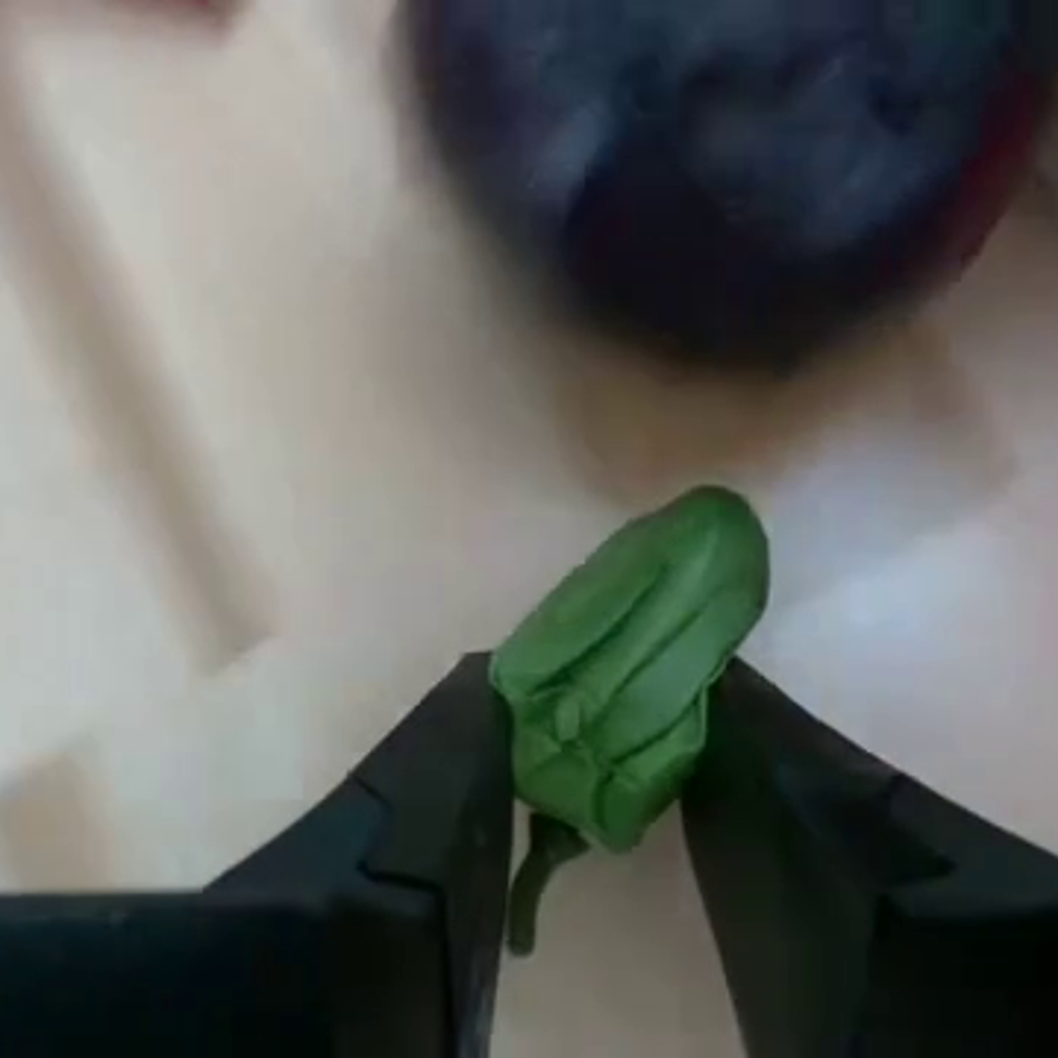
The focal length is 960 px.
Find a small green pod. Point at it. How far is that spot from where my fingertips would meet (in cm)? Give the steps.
Where the fingertips would meet: pixel (597, 699), depth ≈ 10.9 cm
Small green pod: pixel (636, 662), depth ≈ 9.2 cm
Ahead = object depth - fingertip depth = 9.2 - 10.9 = -1.7 cm
Right of the fingertips ≈ 0.2 cm
Down from the fingertips ≈ -0.6 cm
Straight-line distance = √(ahead² + right² + down²) = √((-1.7)² + 0.2² + (-0.6)²) = 1.8 cm
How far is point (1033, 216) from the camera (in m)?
0.122
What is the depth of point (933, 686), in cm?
11.1
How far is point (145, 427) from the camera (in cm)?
12.8
